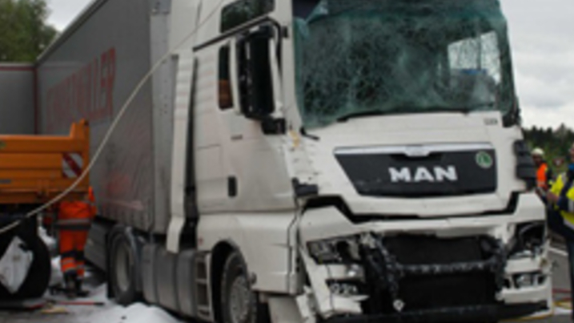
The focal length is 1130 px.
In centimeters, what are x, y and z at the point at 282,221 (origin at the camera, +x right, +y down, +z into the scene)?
(-3, 43, 808)

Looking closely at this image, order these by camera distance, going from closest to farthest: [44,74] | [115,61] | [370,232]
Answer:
[370,232], [115,61], [44,74]

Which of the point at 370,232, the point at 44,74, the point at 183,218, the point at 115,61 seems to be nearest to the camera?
the point at 370,232

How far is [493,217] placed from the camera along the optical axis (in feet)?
27.1

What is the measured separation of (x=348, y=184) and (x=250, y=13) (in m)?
1.63

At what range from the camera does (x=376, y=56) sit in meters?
8.33

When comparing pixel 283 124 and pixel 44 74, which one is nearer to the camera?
pixel 283 124

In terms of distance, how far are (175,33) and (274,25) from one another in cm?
216

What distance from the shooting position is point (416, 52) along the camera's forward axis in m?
8.47

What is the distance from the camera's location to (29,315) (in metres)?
11.7

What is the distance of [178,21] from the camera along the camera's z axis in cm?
1004

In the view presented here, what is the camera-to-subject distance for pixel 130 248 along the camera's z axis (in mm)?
11229

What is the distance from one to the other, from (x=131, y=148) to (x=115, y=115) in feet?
2.45

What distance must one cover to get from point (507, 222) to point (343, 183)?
1298 mm

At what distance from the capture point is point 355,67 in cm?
825

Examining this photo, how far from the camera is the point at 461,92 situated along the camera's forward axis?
8527mm

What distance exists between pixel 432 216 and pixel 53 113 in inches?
372

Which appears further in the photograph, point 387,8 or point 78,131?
point 78,131

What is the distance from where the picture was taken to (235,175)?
8.75 metres

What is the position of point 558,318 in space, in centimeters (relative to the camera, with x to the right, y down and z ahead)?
(256, 148, 1086)

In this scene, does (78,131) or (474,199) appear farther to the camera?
(78,131)

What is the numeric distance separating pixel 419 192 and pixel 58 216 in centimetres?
506

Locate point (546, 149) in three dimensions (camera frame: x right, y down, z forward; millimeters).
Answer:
(4485, -215, 19779)
